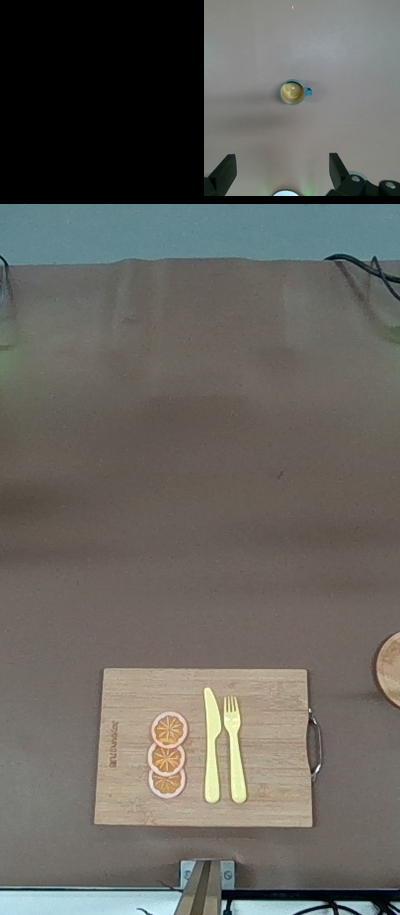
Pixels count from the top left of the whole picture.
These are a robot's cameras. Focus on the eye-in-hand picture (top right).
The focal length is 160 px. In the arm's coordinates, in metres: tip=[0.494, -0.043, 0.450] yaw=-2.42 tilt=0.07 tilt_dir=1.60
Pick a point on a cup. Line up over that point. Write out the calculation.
Cup: pixel (293, 92)
Going straight down, the gripper lands at: (294, 94)
Error right in the picture ≈ -0.006 m
Error up in the picture ≈ 0.005 m
Picture right, in the arm's axes = (cos(yaw), sin(yaw)) = (cos(-2.42), sin(-2.42)) = (-0.751, -0.661)
Picture up, in the arm's axes = (-sin(yaw), cos(yaw)) = (0.661, -0.751)
Move = error right * picture right + error up * picture up = -0.006 * (-0.751, -0.661) + 0.005 * (0.661, -0.751) = (0.008, 0.000) m
New position = tip + move = (0.494, -0.043) + (0.008, 0.000) = (0.502, -0.043) m
Length of the move = sqrt(0.008^2 + 0.000^2) = 0.008 m
Lined up before the move (within 0.02 m)? 0.008 < 0.02, so yes
